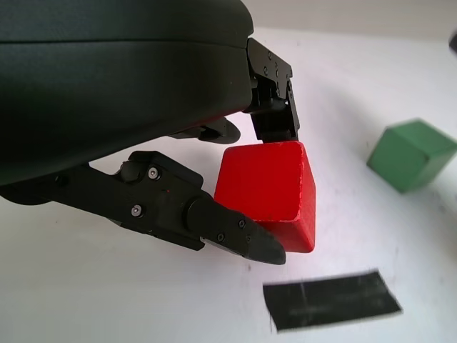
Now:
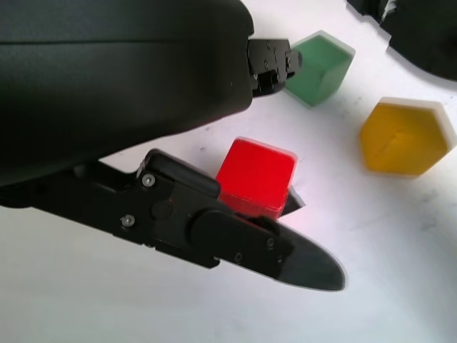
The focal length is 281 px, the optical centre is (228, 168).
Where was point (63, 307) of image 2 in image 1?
out of view
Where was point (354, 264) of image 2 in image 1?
out of view
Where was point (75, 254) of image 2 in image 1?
[107, 297]
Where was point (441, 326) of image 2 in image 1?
out of view
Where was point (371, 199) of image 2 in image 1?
out of view
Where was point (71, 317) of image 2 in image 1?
out of view
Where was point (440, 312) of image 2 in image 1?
out of view
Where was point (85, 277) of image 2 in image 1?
[112, 332]
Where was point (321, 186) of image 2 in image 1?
[423, 275]
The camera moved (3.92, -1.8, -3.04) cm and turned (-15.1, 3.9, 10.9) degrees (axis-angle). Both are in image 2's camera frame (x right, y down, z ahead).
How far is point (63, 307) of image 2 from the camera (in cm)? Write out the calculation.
In image 1: out of view, so can't triangulate
Depth ≈ 17.5 cm
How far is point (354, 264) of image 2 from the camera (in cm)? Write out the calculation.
In image 1: out of view, so can't triangulate
Depth ≈ 18.3 cm
